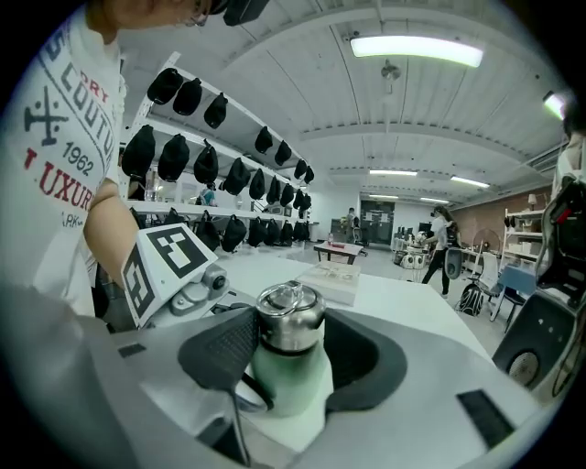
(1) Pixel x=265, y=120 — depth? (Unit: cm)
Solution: around 200.4cm
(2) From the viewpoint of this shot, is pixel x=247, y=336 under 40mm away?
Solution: no
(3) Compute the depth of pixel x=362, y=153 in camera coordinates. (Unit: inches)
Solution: around 112.2in
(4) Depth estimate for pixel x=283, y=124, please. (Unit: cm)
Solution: around 212.1cm
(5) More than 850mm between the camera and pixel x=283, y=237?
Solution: yes
